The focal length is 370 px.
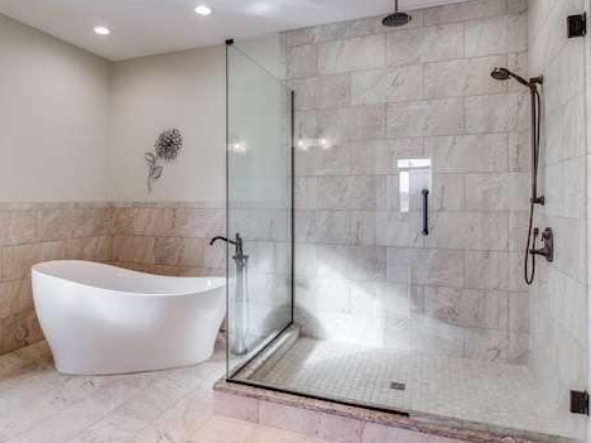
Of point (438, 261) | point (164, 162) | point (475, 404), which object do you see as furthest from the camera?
point (164, 162)

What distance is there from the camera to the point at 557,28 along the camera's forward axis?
191 centimetres

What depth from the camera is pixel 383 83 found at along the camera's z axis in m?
2.87

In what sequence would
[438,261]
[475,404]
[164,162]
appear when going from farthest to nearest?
[164,162] → [438,261] → [475,404]

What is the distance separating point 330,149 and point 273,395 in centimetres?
186

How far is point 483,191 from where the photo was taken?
2711mm

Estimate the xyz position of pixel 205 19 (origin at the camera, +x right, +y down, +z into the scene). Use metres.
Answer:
(-0.73, -1.63, 2.89)

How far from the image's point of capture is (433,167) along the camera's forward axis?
2.80 meters

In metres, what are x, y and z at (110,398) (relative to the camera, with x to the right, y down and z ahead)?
(-1.18, 1.12, 2.39)

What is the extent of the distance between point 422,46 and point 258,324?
2424mm

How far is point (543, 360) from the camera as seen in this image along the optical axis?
2330 mm

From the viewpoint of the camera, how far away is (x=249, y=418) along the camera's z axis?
2.15 meters

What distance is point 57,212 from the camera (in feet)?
10.8

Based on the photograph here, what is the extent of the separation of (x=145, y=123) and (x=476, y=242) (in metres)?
3.20

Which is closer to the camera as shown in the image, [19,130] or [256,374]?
[256,374]

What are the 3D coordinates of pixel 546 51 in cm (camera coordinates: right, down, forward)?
(144, -99, 214)

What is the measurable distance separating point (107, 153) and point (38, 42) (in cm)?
114

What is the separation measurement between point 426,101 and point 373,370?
1980mm

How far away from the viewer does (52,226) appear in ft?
10.6

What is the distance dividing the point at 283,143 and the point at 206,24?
1.17m

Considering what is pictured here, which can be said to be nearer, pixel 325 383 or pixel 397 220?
pixel 325 383

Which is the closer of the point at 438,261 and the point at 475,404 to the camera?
the point at 475,404

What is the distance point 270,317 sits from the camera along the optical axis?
2932 mm
